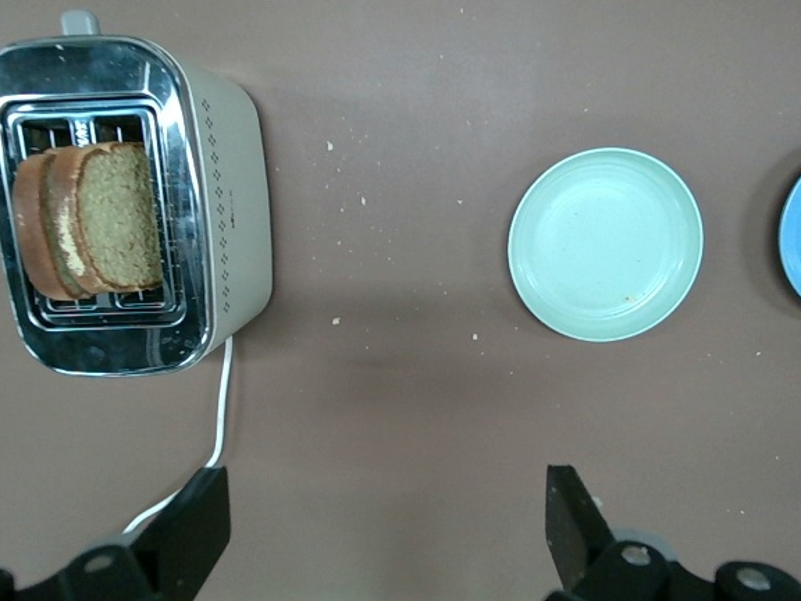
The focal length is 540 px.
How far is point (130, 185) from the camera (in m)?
0.390
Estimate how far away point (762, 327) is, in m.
0.583
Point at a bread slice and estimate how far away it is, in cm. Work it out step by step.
Location: (102, 187)
Endpoints: (94, 145), (112, 291)
Apparent span = sqrt((112 - 94)^2 + (291 - 145)^2) = 147 px
Actual span ≈ 10.0 cm
Depth = focal length * actual span / apparent span = 540 * 10.0 / 147 = 36.7 cm
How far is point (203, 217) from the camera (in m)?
0.395
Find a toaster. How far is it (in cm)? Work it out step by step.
Location: (82, 86)
Endpoints: (103, 36), (159, 372)
Apparent span = sqrt((159 - 103)^2 + (372 - 36)^2) = 341 px
Actual span ≈ 24.4 cm
Depth = focal length * actual span / apparent span = 540 * 24.4 / 341 = 38.6 cm
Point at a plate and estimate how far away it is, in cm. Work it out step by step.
Location: (605, 238)
Endpoints: (536, 314), (675, 174)
Apparent span = sqrt((675 - 536)^2 + (314 - 174)^2) = 197 px
Actual span ≈ 19.9 cm
Depth = focal length * actual span / apparent span = 540 * 19.9 / 197 = 54.5 cm
